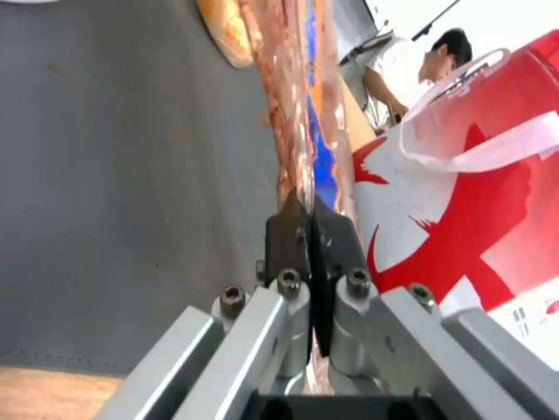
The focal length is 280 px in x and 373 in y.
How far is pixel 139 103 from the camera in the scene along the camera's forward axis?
7.32 inches

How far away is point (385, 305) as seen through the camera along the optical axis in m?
0.080

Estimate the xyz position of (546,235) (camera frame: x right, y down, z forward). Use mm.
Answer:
(253, 17, 264)

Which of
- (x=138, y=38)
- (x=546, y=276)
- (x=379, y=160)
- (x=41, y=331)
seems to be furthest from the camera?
(x=379, y=160)

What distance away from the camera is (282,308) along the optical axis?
8.5cm

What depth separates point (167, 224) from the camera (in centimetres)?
17.2

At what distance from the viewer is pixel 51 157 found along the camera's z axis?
133mm

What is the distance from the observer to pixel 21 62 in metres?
0.136

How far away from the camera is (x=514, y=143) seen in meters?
0.265

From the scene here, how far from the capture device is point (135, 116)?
0.590ft

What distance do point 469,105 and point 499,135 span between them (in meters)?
0.068

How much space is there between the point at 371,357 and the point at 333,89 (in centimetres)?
11.0

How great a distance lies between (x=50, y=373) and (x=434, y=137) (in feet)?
1.290

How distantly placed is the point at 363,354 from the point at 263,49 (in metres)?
0.107

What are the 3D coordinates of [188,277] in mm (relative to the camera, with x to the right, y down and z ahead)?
(-53, 30, 172)

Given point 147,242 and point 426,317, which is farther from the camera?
point 147,242

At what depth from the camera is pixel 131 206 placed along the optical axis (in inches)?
6.21

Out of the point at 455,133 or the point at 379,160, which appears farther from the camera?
the point at 379,160

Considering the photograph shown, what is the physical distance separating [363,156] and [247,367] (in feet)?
1.475

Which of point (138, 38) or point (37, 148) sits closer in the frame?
point (37, 148)

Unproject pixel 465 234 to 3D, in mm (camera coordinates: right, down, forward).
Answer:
(205, 18, 307)

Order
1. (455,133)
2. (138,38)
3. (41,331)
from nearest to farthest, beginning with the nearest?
(41,331) < (138,38) < (455,133)

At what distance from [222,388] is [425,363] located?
4.7 cm
